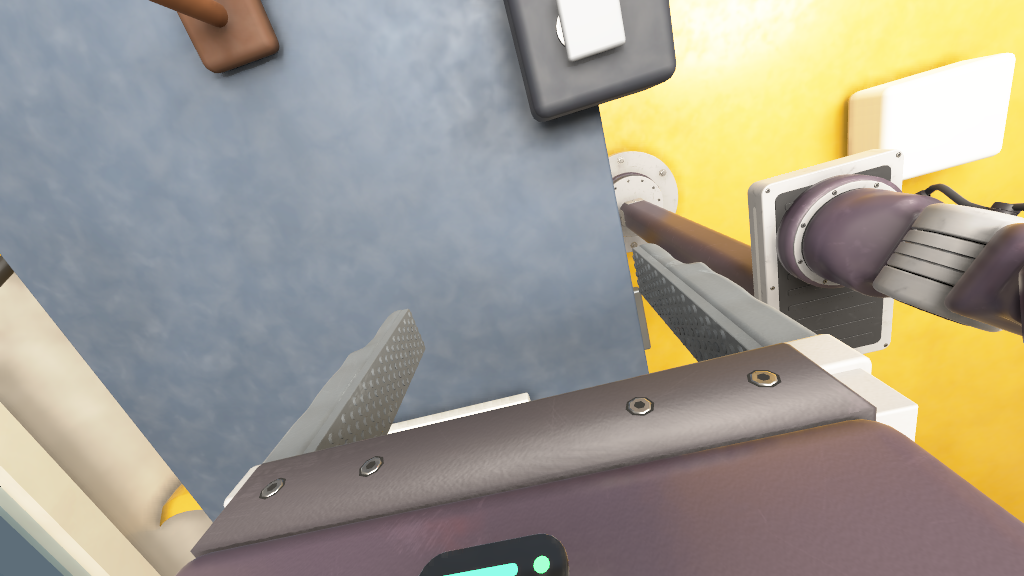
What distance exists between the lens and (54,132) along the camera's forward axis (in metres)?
0.518

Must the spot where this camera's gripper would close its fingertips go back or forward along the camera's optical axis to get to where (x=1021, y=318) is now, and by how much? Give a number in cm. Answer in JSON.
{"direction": "forward", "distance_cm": 4.6}

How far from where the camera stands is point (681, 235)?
32.77 inches

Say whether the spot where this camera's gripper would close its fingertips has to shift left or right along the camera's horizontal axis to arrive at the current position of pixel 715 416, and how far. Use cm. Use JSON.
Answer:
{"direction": "right", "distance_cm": 2.6}

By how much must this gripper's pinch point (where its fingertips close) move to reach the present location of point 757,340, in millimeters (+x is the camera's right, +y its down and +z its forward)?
(52, 6, -97)

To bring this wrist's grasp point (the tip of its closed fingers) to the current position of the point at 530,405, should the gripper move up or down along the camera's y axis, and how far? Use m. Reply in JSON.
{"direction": "down", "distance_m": 0.017}

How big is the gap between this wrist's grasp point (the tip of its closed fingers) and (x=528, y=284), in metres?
0.404

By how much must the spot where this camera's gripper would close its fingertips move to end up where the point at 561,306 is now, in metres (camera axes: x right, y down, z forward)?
(0.073, 0.023, 0.416)

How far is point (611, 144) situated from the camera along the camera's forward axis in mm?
1326

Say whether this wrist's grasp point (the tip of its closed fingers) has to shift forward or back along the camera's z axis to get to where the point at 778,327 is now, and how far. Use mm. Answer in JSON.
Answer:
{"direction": "back", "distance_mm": 95}

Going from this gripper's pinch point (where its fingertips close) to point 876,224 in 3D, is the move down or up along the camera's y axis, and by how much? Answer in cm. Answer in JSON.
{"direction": "up", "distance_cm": 6.7}

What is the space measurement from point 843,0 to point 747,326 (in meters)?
1.708

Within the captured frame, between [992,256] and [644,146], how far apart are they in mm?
1182

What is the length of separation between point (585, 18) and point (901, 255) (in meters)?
0.357

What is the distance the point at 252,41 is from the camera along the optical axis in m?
0.455

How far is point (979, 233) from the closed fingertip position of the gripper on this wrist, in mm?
357

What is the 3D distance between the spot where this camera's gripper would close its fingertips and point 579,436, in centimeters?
12.4

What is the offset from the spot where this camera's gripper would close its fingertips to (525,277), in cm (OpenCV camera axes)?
(1.5, -2.3, 39.9)

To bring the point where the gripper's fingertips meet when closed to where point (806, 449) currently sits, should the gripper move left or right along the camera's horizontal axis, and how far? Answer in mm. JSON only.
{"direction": "right", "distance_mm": 32}

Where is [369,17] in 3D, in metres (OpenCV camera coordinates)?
(-0.176, -0.335, 0.466)
